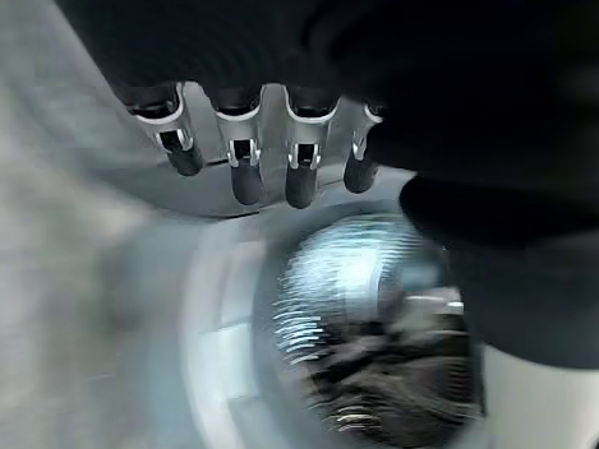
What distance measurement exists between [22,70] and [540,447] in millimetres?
415

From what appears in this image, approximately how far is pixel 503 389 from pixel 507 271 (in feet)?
0.09

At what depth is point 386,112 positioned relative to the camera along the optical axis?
0.239ft

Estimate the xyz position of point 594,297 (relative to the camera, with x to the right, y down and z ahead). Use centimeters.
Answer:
(5.0, 1.3, 6.8)

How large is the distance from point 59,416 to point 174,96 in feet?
1.83

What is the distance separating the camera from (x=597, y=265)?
0.07 metres

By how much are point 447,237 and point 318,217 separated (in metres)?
0.37

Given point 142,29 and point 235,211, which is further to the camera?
point 235,211

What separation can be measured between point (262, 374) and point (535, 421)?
0.41m

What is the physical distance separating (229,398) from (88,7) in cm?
46.7

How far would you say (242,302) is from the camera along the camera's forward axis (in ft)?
1.56

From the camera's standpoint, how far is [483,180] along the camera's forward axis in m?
0.07

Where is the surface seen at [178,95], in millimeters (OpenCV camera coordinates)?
(-39, -41, 129)

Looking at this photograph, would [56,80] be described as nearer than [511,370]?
No

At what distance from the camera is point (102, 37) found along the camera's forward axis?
0.08 metres

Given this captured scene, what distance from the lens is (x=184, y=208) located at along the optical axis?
46.2 centimetres

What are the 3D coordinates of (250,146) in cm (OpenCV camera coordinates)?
(-2.2, -3.5, 18.0)

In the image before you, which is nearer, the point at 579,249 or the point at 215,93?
the point at 579,249

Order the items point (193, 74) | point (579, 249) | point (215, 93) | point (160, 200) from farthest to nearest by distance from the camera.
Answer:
point (160, 200)
point (215, 93)
point (193, 74)
point (579, 249)

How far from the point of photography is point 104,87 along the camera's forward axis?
0.34 metres

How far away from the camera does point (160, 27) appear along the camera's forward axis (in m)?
0.07

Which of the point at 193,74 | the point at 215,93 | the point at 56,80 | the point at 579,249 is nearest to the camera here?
the point at 579,249

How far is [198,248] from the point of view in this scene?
19.20 inches
